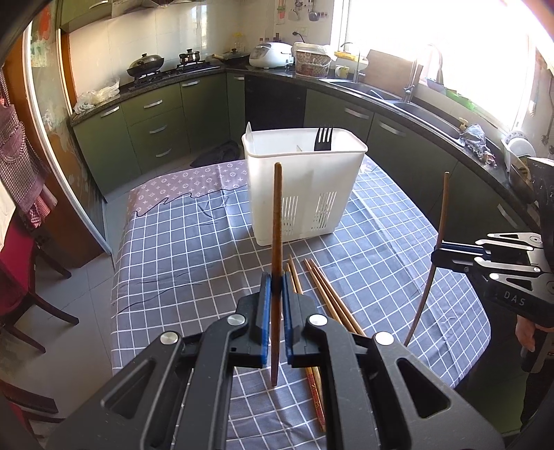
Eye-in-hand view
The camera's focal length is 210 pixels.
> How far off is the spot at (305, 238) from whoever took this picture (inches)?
13
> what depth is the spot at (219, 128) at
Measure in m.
1.72
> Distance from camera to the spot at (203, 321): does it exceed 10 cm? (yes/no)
Yes.
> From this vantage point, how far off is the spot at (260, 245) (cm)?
32
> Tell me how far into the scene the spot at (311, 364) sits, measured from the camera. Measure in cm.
7
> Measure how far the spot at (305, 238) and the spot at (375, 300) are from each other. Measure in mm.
144
